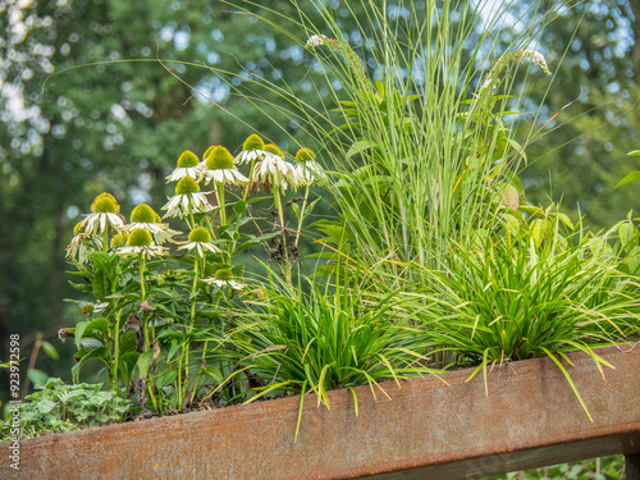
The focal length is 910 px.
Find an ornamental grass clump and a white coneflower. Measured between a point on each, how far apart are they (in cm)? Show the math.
Ornamental grass clump: pixel (328, 343), depth ~ 148.6 cm
White coneflower: pixel (150, 224), depth ~ 158.9 cm
Gap across the image ~ 36.6 cm
Depth gap = 158.9 - 148.6 = 10.3 cm
Straight-line distance = sqrt(gap across the image**2 + depth gap**2) = sqrt(36.6**2 + 10.3**2) = 38.0 cm
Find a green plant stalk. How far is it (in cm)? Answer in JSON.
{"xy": [145, 325], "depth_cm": 156.9}
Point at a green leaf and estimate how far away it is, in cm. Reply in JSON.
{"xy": [88, 356], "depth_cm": 157.8}
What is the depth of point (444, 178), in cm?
174.9
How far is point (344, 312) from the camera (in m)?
1.49
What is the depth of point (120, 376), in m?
1.62
